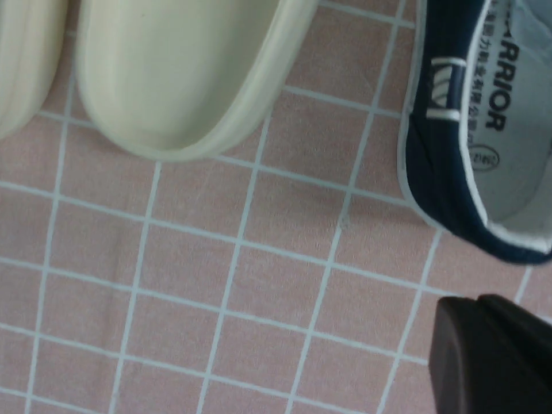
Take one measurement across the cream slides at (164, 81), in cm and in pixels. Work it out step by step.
True span ≈ 9.3 cm
Edges: (77, 81), (284, 81)
Span in the image = 284 − 77 = 207 px
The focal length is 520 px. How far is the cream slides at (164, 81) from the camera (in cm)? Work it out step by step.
Depth = focal length × true span ÷ span in the image = 520 × 9.3 ÷ 207 = 23.4 cm
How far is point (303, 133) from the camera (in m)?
0.264
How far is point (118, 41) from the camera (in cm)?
23.5
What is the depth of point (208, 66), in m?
0.242
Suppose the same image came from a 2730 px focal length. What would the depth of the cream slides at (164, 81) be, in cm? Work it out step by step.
Depth = focal length × true span ÷ span in the image = 2730 × 9.3 ÷ 207 = 122.7 cm
